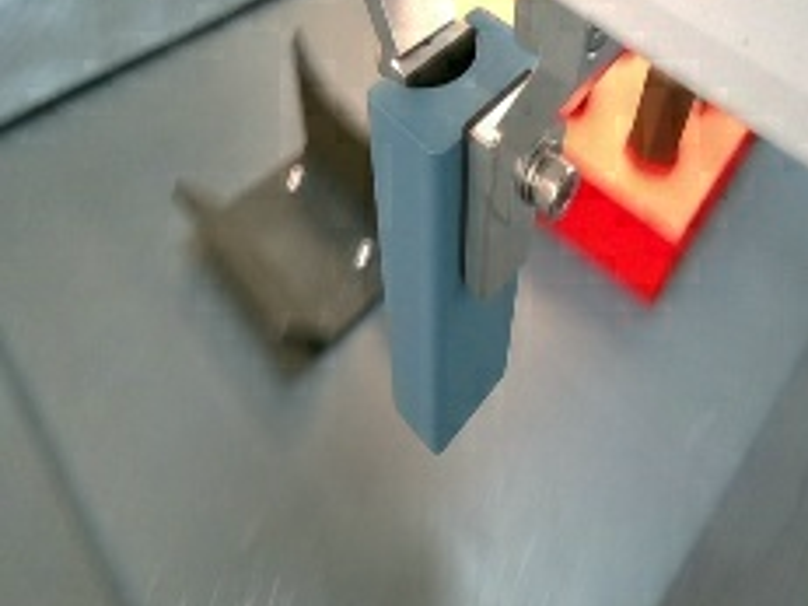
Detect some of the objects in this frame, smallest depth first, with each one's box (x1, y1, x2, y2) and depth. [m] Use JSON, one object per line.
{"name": "red plastic block", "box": [549, 53, 752, 301], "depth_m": 0.338}
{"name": "black metal bracket", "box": [175, 39, 381, 371], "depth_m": 0.364}

